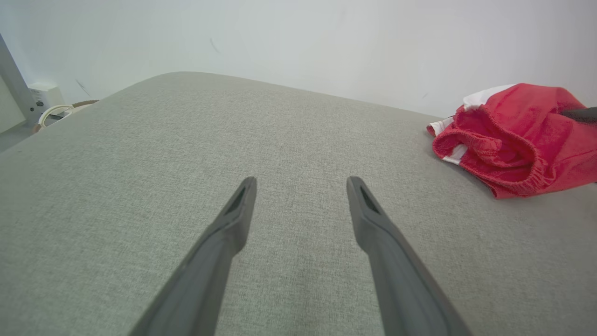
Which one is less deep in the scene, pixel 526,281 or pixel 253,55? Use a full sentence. Looking at pixel 526,281 and pixel 253,55, the camera sits closer to pixel 526,281.
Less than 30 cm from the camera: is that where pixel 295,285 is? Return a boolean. True
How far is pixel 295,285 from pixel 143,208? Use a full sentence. The distance separating pixel 295,285 and pixel 143,208 is roughly 13.0 cm.
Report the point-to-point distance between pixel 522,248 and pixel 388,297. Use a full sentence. Taking depth into account, pixel 522,248 and pixel 388,297 are 21.9 cm apart.
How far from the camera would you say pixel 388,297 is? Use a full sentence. Looking through the camera, pixel 388,297 is about 6.2 cm away.
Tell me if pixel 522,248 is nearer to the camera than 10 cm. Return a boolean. False
